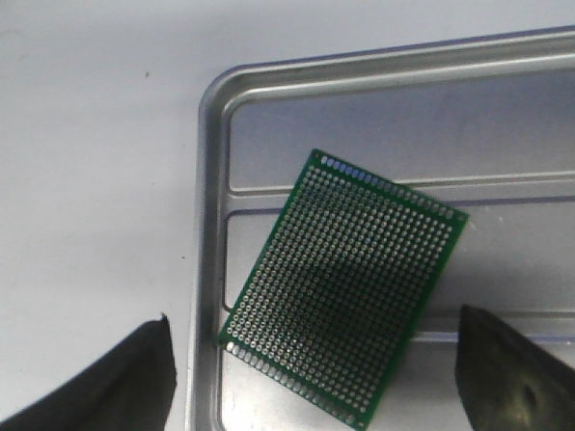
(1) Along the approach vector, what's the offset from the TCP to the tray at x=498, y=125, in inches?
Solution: ~2.7 in
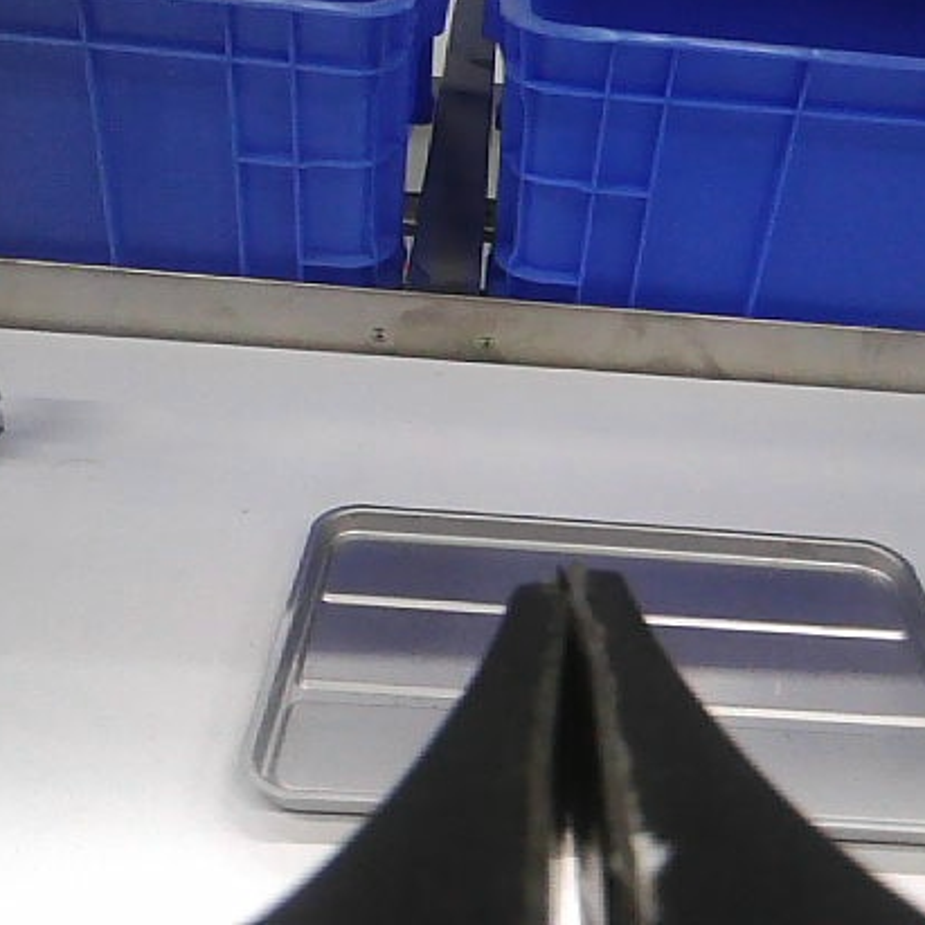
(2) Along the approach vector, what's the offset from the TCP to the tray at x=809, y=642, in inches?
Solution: ~9.7 in
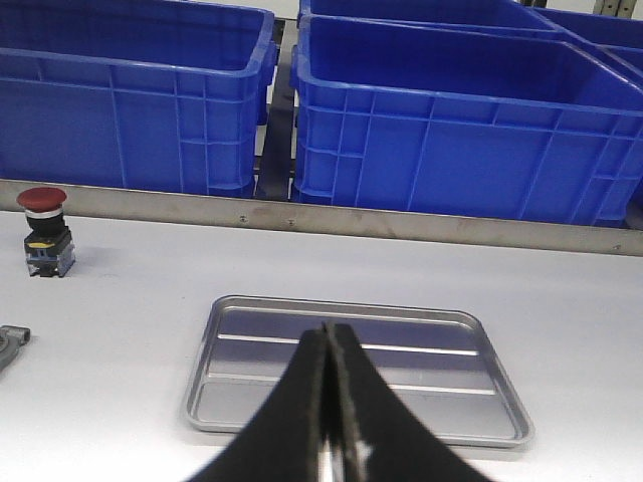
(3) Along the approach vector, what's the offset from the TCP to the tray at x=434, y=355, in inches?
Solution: ~9.7 in
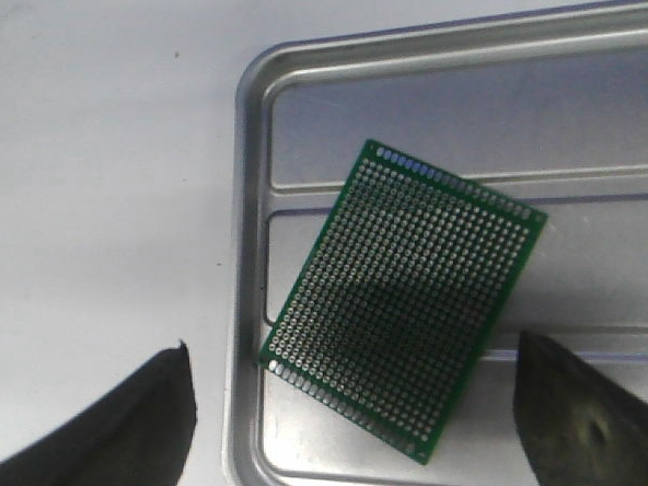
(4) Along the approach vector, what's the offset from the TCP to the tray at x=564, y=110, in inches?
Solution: ~2.7 in
